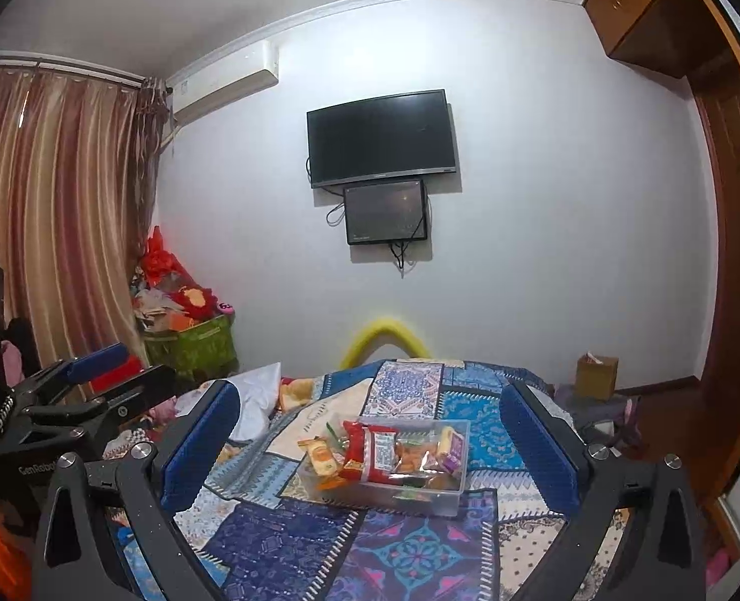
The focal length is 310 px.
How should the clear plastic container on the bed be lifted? Grip it firmly by opposite sides and keep it level so nothing inside spills out.
Estimate the true distance between the orange packet @ (x=322, y=459) and the red wrapper @ (x=370, y=452). Approximately 73 millimetres
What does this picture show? Black robot grippers with blue pads face a patchwork-covered bed holding a clear bin of packaged items, in a room with striped curtains and a screen on a pale wall.
What's the camera depth reading for the red wrapper @ (x=370, y=452)? Approximately 425 millimetres
What's the depth to the orange packet @ (x=322, y=459)? Approximately 418 millimetres
What's the range from the camera to point (x=241, y=166)? Approximately 1658 millimetres
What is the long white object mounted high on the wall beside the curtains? It is an air conditioner.
